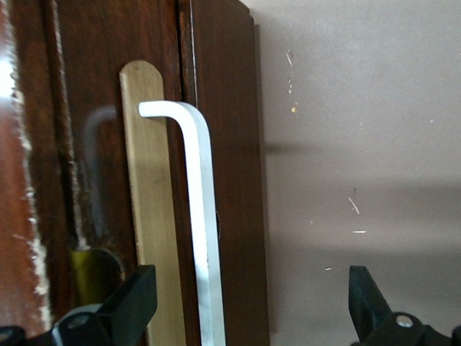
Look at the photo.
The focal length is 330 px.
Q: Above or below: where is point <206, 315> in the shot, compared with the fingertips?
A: below
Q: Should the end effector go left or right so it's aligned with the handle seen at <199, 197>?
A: left
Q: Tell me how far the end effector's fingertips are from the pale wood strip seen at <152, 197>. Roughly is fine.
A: roughly 6 centimetres
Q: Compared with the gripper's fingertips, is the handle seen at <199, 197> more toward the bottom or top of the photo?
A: top
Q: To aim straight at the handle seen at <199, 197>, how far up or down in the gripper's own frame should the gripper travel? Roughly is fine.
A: up 4 centimetres
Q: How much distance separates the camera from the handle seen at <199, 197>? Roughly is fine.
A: roughly 15 centimetres
